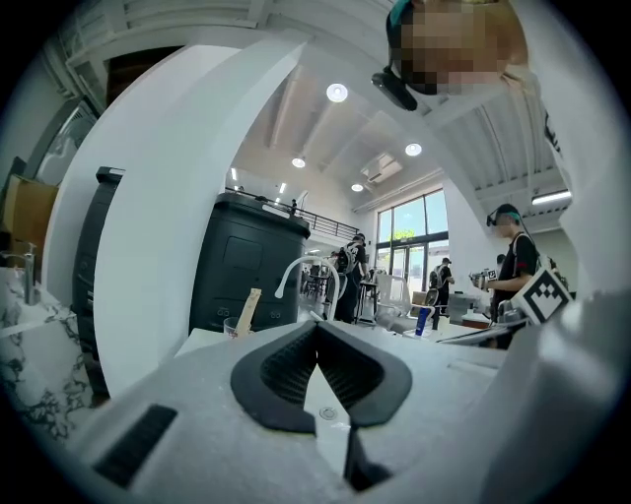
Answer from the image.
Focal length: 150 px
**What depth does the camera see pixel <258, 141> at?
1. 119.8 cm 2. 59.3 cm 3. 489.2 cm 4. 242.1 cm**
3

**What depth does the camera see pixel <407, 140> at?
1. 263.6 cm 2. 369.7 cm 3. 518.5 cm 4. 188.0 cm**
2

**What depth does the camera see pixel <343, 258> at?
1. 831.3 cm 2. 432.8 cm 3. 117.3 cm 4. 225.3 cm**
4

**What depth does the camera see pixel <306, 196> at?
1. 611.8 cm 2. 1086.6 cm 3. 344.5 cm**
1

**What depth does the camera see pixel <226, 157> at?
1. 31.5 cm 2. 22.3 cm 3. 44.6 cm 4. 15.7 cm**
3

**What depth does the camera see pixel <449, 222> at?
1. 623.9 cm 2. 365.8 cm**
2

